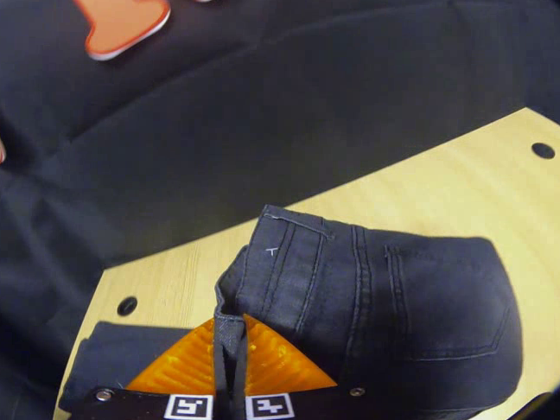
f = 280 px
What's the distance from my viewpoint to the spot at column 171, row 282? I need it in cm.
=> Looks like 43.5 cm.
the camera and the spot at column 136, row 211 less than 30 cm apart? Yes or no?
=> No.
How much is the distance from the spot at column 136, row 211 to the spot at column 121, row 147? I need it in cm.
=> Straight line: 14.2 cm.
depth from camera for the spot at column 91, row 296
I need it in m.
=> Looks like 0.531 m.
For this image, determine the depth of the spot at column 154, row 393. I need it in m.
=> Depth: 0.062 m.
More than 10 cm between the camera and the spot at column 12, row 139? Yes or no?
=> Yes.
